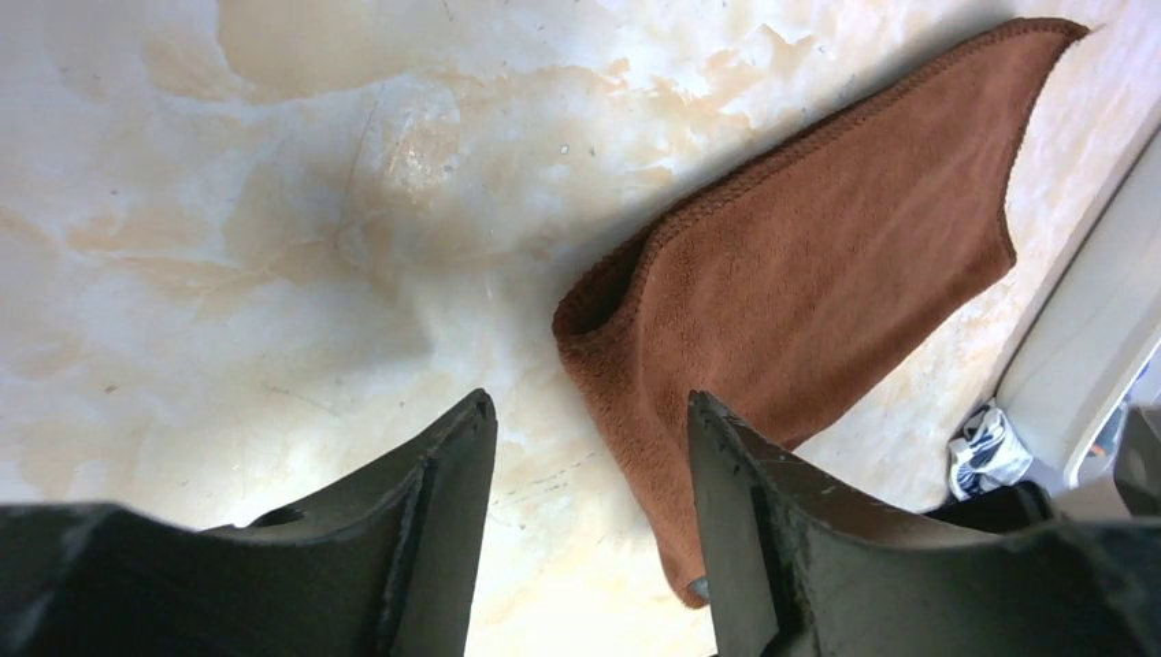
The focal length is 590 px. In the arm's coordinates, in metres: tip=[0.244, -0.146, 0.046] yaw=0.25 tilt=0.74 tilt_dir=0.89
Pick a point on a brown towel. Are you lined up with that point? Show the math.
Brown towel: pixel (767, 300)
Spot straight below the gripper: (516, 348)
Offset right in the picture ~ 0.102 m
Offset up in the picture ~ -0.006 m, ignoring height (the point only appears above the landing spot because of the viewpoint)
Picture right, in the arm's axes = (cos(yaw), sin(yaw)) = (cos(0.25), sin(0.25)) = (0.969, 0.247)
Picture up, in the arm's axes = (-sin(yaw), cos(yaw)) = (-0.247, 0.969)
Move = offset right * picture right + offset up * picture up = 0.102 * (0.969, 0.247) + (-0.006) * (-0.247, 0.969) = (0.100, 0.019) m
New position = tip + move = (0.244, -0.146) + (0.100, 0.019) = (0.344, -0.127) m
Distance to move = sqrt(0.100**2 + 0.019**2) = 0.102 m
Lined up (within 0.02 m)? 0.102 >= 0.02, so no
